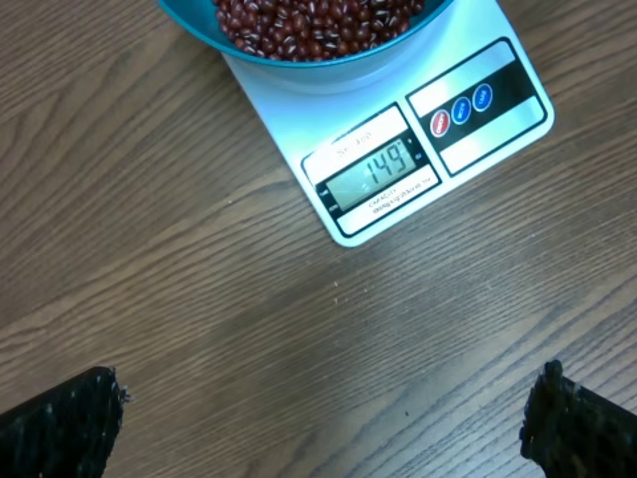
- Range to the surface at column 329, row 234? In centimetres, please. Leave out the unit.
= 26.5
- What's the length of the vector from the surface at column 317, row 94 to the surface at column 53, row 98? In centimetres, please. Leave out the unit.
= 18.4
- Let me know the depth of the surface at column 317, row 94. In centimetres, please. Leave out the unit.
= 25.3
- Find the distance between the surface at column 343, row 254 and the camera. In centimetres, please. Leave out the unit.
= 27.9
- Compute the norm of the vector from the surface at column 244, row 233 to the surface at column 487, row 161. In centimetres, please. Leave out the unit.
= 15.8
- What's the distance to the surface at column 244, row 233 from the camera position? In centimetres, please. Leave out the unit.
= 28.5
